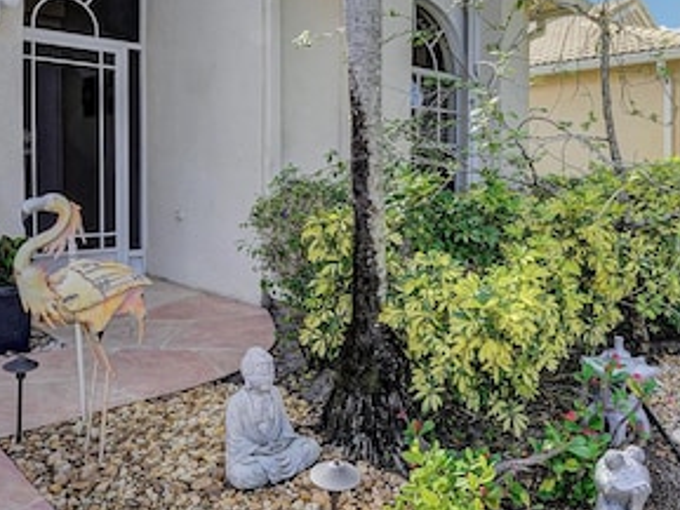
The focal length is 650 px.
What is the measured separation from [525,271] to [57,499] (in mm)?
2777

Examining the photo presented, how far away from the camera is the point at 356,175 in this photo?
362 centimetres

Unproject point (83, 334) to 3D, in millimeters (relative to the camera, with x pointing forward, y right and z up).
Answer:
(3829, -1525, -457)

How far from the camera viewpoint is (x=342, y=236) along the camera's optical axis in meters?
4.31

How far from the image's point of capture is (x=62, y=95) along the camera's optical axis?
7657 mm

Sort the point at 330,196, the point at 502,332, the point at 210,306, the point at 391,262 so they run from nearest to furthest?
the point at 502,332 → the point at 391,262 → the point at 330,196 → the point at 210,306

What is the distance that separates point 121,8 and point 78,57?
92cm

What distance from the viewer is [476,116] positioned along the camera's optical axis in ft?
16.5

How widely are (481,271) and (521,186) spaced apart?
1305 mm

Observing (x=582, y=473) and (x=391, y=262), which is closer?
(x=582, y=473)

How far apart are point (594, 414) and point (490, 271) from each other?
929 millimetres

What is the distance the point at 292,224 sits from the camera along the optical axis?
519 cm

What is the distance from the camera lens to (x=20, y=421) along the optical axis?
12.9 feet

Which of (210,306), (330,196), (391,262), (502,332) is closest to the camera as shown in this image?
(502,332)

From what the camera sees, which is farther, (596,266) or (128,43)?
(128,43)

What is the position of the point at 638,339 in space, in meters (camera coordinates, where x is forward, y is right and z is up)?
(5.57, 2.45, -0.67)

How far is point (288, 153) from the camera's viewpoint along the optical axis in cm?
734

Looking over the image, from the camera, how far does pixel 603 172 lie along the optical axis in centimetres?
576

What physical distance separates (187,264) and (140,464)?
4421 mm

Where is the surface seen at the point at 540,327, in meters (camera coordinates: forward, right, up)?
(3.55, 1.05, -0.37)

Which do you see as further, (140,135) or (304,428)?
(140,135)

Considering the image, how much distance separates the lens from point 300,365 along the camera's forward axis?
5.22 m

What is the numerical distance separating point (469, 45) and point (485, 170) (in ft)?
18.4
